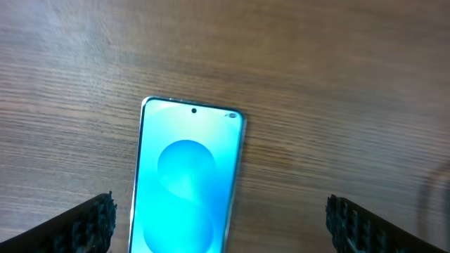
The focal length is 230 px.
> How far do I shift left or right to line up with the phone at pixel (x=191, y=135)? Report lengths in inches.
left by 0.9 in
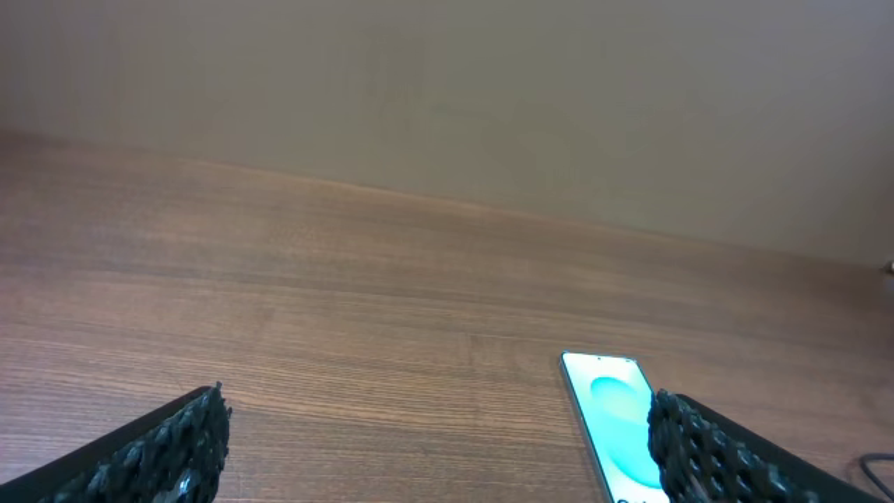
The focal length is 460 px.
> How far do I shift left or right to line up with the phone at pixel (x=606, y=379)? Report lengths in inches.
right by 5.0 in
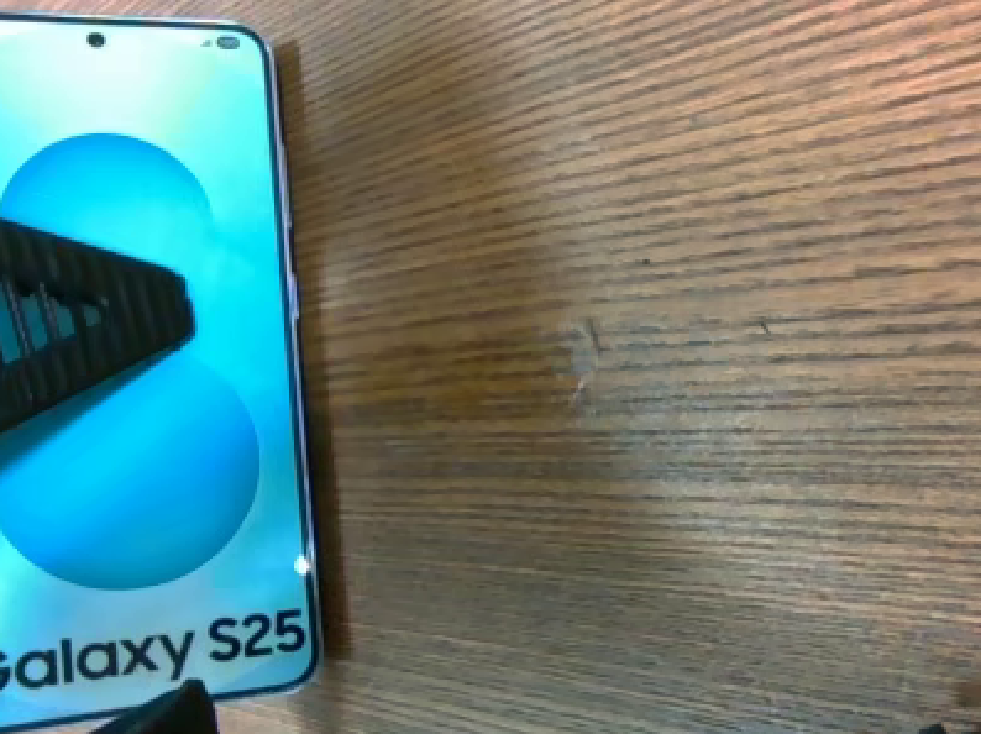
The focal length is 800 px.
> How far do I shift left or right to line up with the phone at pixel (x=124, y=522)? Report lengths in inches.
left by 3.7 in
